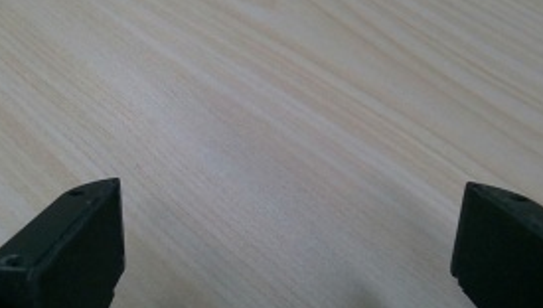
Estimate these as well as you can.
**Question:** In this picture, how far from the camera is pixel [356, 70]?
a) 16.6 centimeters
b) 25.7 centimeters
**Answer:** a

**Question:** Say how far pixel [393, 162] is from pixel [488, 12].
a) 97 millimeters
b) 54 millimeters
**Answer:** a

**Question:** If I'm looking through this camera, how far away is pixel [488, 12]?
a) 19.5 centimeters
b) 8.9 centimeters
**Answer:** a

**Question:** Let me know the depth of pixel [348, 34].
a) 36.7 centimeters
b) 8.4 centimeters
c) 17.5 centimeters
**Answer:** c

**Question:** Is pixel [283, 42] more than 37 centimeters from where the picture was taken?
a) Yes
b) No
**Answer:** b

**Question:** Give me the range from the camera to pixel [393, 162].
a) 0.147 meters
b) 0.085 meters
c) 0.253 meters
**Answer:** a

